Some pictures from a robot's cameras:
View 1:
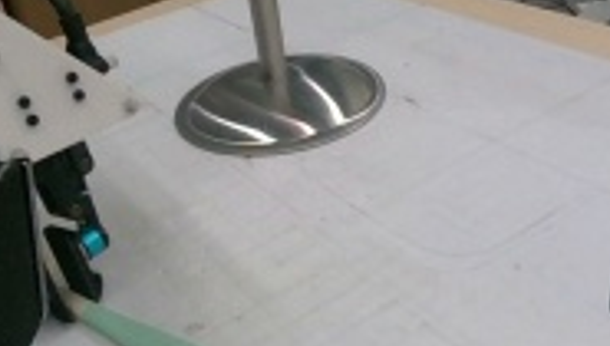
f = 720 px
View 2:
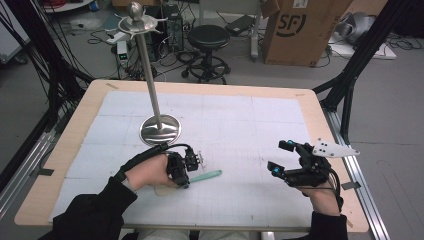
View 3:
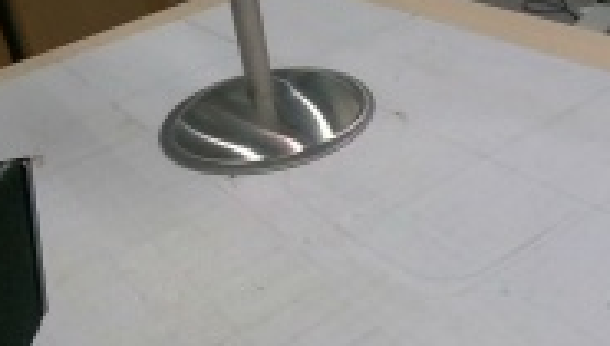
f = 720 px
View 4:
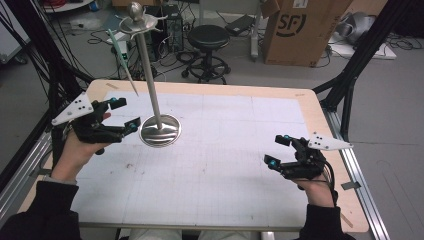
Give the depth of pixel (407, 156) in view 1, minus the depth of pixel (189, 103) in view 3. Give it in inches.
-3.4

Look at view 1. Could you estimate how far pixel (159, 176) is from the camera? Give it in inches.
17.1

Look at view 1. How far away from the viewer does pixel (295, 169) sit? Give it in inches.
16.6

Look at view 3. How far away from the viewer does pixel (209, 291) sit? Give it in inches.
13.4

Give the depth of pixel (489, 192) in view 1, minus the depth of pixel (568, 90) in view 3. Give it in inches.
-3.2

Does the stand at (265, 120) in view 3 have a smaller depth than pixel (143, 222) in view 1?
no

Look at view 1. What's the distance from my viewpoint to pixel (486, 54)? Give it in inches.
20.6

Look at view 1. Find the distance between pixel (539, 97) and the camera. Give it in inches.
18.0

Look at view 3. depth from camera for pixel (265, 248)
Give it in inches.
14.3

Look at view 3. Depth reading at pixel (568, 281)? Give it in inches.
12.3

